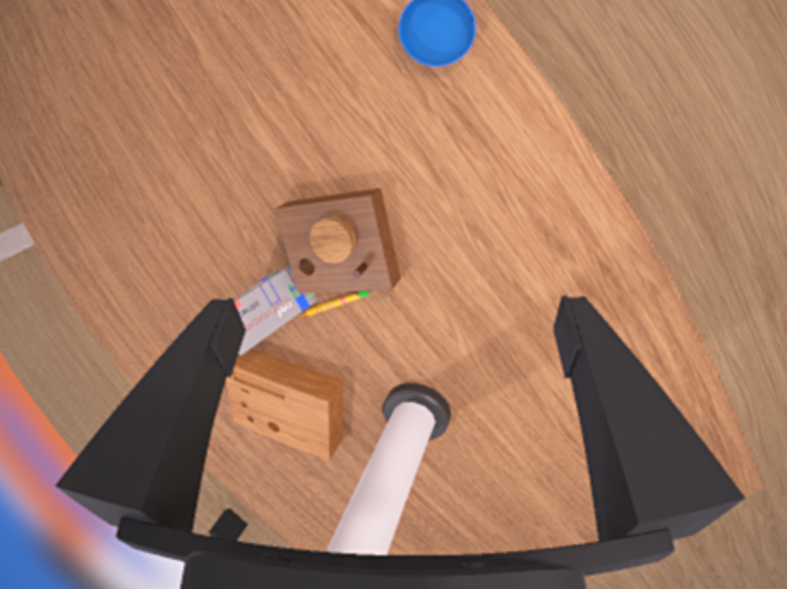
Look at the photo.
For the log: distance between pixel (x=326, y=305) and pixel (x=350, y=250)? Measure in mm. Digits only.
112
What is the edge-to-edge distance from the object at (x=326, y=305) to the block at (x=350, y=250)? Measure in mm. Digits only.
9
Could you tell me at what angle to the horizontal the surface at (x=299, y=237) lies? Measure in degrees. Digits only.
0
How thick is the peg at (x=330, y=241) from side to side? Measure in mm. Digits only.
50
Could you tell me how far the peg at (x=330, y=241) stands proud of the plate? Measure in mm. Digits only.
11
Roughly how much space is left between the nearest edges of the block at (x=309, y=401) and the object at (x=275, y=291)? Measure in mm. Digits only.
86
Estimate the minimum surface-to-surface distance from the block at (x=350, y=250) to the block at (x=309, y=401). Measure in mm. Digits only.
140
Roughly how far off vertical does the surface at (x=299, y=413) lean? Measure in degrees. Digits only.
90
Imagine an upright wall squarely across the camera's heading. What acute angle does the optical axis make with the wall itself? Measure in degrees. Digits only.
34
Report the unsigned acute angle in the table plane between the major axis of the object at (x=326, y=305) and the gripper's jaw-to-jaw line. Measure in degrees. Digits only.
26
